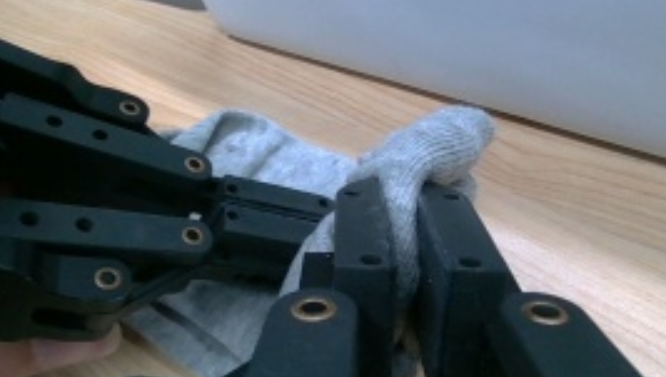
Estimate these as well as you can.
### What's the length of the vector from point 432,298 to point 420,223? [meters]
0.016 meters

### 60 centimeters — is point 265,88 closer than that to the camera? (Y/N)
Y

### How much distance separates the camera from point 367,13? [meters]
0.204 meters

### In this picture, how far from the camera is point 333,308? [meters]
0.067 meters

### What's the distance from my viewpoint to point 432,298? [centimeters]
8.2 centimeters

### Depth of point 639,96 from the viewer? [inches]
6.2 inches

